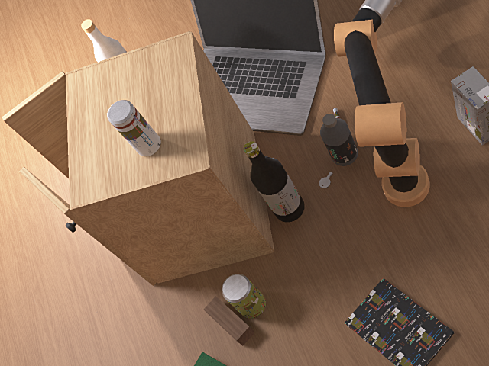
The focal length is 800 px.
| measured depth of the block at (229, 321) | 1.79 metres |
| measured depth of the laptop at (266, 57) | 2.13 metres |
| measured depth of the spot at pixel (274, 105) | 2.05 metres |
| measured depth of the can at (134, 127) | 1.49 metres |
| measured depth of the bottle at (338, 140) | 1.82 metres |
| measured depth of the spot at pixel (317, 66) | 2.06 metres |
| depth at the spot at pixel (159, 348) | 1.86 metres |
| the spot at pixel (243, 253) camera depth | 1.86 metres |
